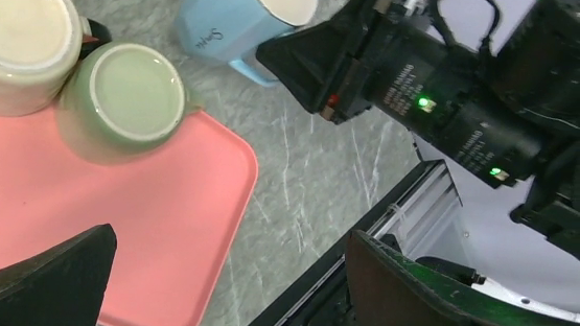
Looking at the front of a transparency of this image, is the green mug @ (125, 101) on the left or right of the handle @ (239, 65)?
Left.
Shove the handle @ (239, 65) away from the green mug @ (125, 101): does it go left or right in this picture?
Right.
